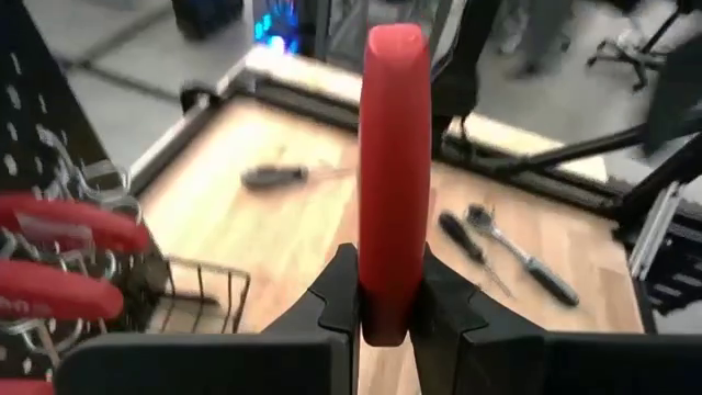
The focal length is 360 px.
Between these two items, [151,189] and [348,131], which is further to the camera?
[348,131]

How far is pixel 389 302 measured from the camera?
78 mm

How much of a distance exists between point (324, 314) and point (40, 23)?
286.0 centimetres

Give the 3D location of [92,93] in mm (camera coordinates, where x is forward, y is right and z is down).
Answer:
(1746, -1294, -530)

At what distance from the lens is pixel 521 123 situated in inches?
86.16

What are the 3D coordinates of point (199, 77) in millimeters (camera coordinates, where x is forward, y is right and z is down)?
(1962, -856, -684)

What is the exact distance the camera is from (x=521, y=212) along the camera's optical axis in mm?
596

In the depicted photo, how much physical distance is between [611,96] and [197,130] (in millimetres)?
3024

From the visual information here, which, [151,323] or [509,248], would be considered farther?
[509,248]

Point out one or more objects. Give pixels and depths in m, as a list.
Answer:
- red handle (394, 165): 0.066 m
- basket (203, 290): 0.428 m

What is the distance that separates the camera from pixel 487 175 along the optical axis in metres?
0.63

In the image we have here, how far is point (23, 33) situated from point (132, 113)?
5.872 feet

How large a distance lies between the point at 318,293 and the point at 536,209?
62.4 centimetres

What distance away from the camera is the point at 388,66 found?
0.204 ft

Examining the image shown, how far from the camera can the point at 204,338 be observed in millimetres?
35

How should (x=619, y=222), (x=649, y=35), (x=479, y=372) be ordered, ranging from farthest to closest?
(x=649, y=35)
(x=619, y=222)
(x=479, y=372)

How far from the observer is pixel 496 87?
2.42 metres

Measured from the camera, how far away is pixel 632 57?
111.96 inches
